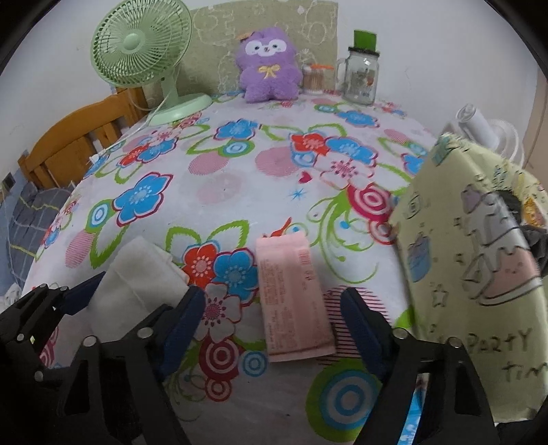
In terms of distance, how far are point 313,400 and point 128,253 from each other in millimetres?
158

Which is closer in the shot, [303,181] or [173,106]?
[303,181]

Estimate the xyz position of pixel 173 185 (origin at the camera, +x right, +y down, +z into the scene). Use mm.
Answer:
(-115, -57, 222)

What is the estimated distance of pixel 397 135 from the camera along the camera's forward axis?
0.942 ft

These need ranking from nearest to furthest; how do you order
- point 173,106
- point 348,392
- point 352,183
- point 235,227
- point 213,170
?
point 348,392
point 235,227
point 352,183
point 213,170
point 173,106

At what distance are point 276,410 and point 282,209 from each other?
0.518 feet

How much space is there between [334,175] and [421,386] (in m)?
0.21

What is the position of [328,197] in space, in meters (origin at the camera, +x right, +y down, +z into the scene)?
(0.053, -0.035, 0.194)

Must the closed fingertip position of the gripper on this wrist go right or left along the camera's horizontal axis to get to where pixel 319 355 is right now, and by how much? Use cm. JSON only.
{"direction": "right", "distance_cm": 2.6}

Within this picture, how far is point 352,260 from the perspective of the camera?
15.1cm

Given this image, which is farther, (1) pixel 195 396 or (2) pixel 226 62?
(2) pixel 226 62

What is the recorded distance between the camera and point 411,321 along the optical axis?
11.6 cm

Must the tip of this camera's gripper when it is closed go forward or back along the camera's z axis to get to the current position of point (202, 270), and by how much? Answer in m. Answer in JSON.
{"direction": "forward", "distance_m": 0.023}

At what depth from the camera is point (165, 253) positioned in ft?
0.47

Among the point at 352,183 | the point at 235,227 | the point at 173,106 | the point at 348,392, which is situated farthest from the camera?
the point at 173,106

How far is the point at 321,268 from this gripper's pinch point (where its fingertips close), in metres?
0.04

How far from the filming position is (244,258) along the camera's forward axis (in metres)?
0.16

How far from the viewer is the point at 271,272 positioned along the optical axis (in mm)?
139

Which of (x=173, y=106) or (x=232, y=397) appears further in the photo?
(x=173, y=106)

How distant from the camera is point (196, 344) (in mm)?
119

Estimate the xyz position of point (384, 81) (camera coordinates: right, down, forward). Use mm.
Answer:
(328, -448, 432)

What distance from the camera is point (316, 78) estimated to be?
392 mm

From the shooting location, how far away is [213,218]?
0.19m

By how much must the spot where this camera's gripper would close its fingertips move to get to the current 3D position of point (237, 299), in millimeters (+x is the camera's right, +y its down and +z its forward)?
(-25, 8, 9)

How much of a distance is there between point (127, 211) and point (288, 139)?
0.23 metres

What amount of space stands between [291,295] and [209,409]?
9.2cm

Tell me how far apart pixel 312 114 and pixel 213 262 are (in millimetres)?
317
